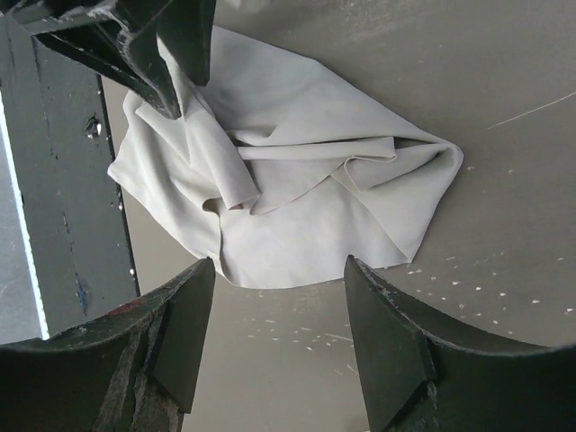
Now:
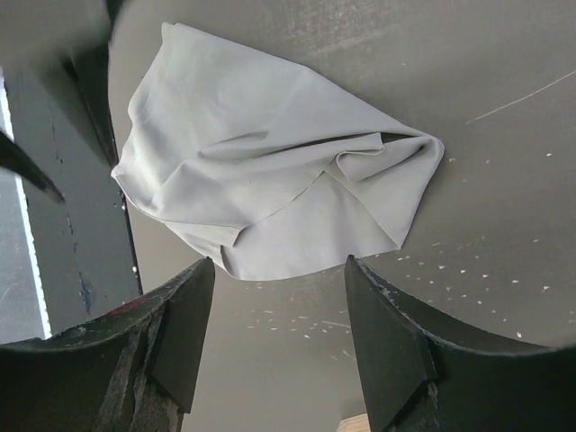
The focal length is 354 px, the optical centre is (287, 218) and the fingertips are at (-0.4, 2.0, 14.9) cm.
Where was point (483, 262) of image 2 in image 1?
[501, 279]
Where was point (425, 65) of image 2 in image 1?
[444, 63]
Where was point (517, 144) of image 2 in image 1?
[544, 153]
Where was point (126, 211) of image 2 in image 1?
[123, 211]
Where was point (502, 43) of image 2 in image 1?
[531, 41]
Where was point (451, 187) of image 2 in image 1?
[469, 198]
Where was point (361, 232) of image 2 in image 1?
[369, 243]
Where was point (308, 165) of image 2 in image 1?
[314, 168]
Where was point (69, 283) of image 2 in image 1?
[66, 284]
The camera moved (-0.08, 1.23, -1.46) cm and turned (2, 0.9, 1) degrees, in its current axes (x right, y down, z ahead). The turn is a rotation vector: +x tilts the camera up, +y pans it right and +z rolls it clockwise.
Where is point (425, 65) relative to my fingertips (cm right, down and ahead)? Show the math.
In image 1: (444, 63)
Lens distortion: small
Without the rotation = (444, 63) rotated by (-2, -0.9, -1) degrees = (433, 76)
Parallax in y = 76 - 65 = 11 px
Pixels from centre = 76 - 218 = -142 px
Depth = (focal length * move down - pixels from centre * move ahead) / parallax = (354 * 1.23 - (-142) * (-1.46)) / 11 = (435.42 - 207.32) / 11 = 228.1 / 11 = 20.7 cm
Right of the camera ≈ 8.1 cm
Down from the camera ≈ -9.1 cm
From the fingertips = (right, down, depth) - fingertips = (8.1, -9.1, 20.7) - (-0.4, 2.0, 14.9) = (8.5, -11.1, 5.8) cm
Between the fingers? no
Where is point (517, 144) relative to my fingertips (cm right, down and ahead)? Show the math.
In image 1: (544, 153)
Lens distortion: small
Without the rotation = (544, 153) rotated by (-2, -0.9, -1) degrees = (533, 162)
Parallax in y = 162 - 144 = 18 px
Pixels from centre = 162 - 218 = -56 px
Depth = (focal length * move down - pixels from centre * move ahead) / parallax = (354 * 1.23 - (-56) * (-1.46)) / 18 = (435.42 - 81.76) / 18 = 353.66 / 18 = 19.6 cm
Right of the camera ≈ 12.9 cm
Down from the camera ≈ -4.2 cm
From the fingertips = (right, down, depth) - fingertips = (12.9, -4.2, 19.6) - (-0.4, 2.0, 14.9) = (13.3, -6.2, 4.7) cm
Between the fingers? no
